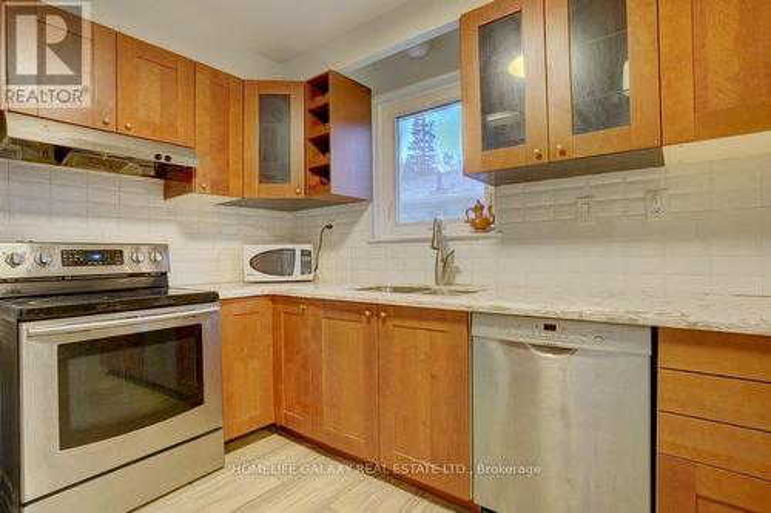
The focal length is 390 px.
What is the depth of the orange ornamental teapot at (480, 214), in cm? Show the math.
Endpoints: (480, 199), (480, 232)
Physical span ≈ 17.2 cm
Apparent span = 232 − 199 = 33 px
Depth = focal length × physical span ÷ apparent span = 390 × 17.2 ÷ 33 = 203.3 cm
